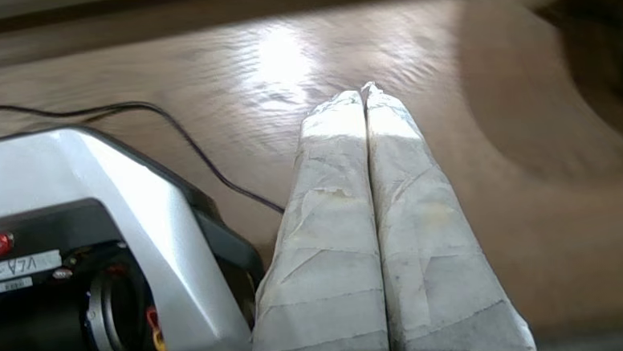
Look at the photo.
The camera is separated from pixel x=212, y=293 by 0.647 meters.
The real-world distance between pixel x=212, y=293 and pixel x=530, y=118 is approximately 0.599 meters.
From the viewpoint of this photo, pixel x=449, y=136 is 0.875 meters away.
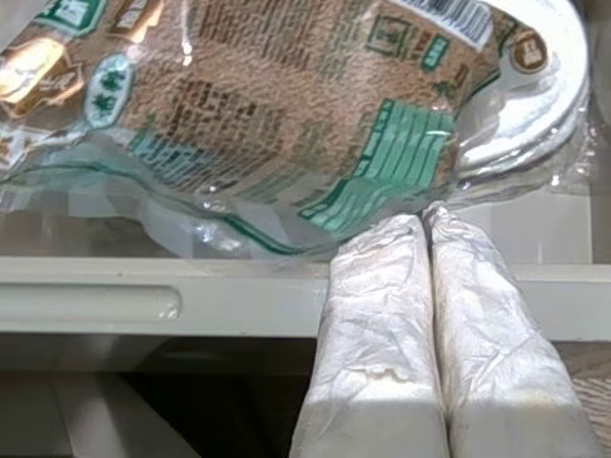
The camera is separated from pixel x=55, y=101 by 0.277 meters.
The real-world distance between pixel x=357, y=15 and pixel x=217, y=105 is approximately 0.055 meters.
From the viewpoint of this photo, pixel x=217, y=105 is 0.278 meters away.
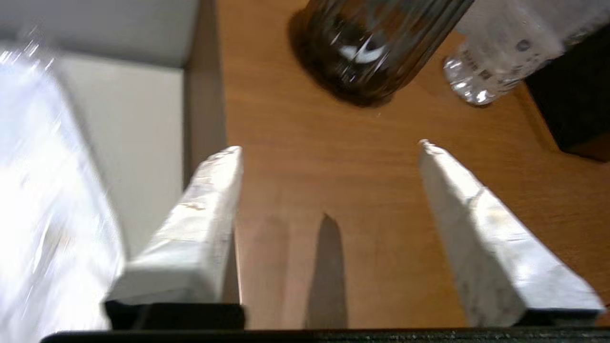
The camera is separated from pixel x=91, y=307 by 0.184 meters.
